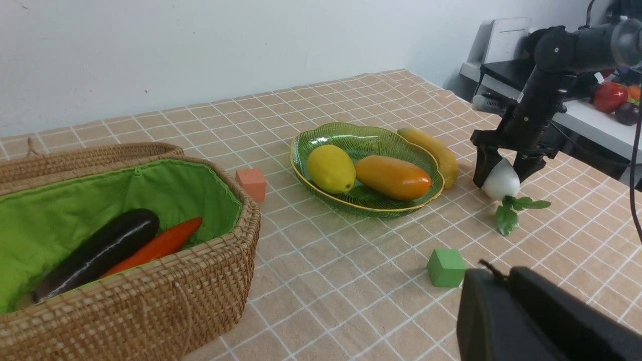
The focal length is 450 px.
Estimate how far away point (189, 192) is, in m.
0.518
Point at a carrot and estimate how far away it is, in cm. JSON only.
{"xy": [166, 244], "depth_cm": 49.6}
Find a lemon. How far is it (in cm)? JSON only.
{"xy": [331, 166], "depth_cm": 69.5}
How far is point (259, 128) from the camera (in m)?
0.894
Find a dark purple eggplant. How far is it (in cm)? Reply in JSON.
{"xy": [627, 113], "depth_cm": 124.9}
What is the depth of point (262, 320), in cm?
51.2
